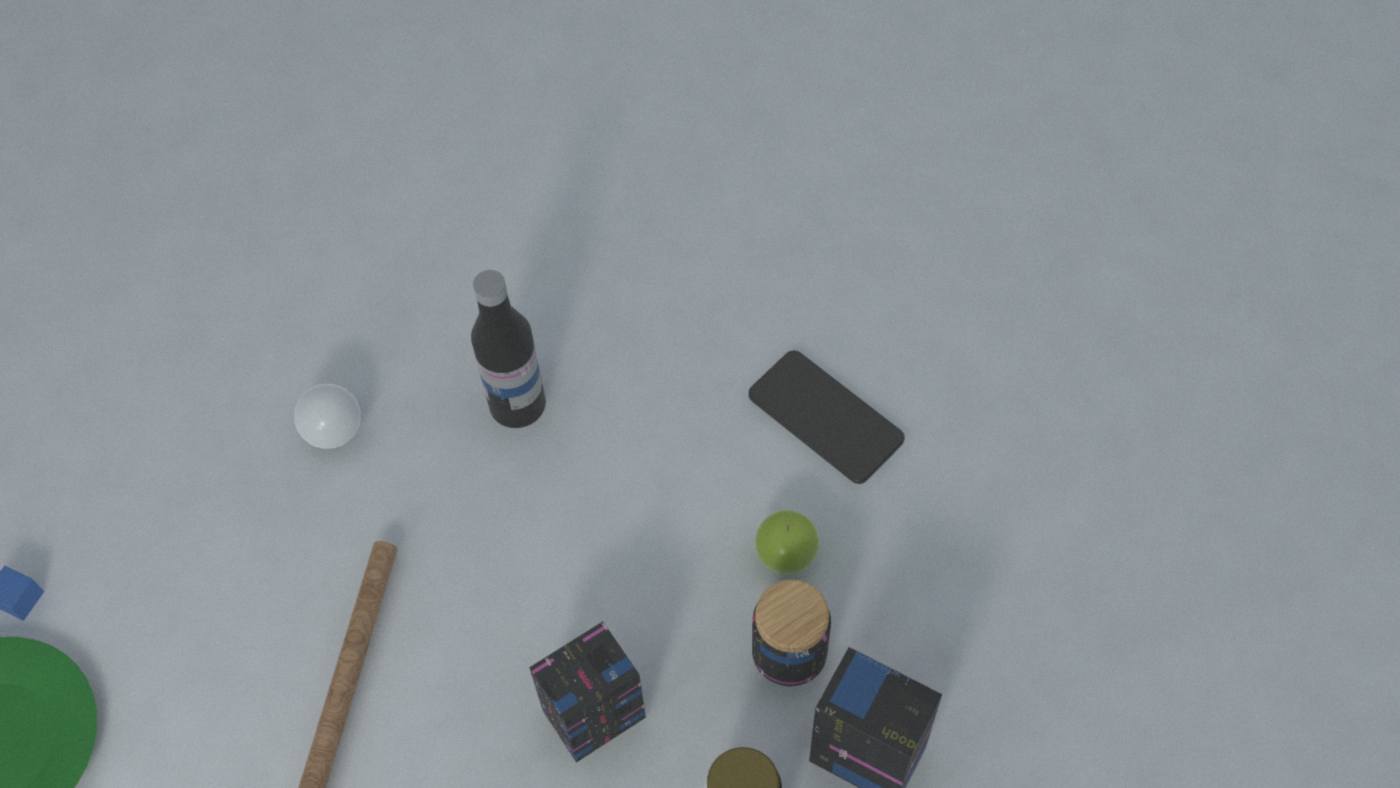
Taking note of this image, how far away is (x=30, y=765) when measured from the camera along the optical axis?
5.262 feet

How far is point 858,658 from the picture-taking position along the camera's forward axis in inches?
58.34

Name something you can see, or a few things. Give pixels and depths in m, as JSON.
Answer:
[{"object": "box", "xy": [589, 691], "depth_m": 1.506}, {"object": "phone", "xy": [826, 416], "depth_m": 1.764}]

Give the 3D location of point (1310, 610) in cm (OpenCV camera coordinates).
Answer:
(59.5, 21.1, 165.7)

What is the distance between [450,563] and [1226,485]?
78.7 centimetres

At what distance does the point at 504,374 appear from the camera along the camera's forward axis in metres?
1.677

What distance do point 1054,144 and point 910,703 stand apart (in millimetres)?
763

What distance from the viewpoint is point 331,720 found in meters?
1.597

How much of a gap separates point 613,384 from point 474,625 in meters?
0.300

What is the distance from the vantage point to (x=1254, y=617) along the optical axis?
1655 mm

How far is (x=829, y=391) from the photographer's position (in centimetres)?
177.9

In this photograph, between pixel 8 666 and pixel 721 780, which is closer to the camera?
pixel 721 780

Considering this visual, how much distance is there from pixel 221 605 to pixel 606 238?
22.45 inches

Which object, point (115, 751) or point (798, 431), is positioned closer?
point (115, 751)

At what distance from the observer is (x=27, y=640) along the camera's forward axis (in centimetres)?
165.4

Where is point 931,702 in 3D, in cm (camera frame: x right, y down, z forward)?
(19.9, 26.5, 146.1)

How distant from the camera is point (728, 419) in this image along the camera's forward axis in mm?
1775

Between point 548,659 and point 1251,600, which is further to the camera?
point 1251,600
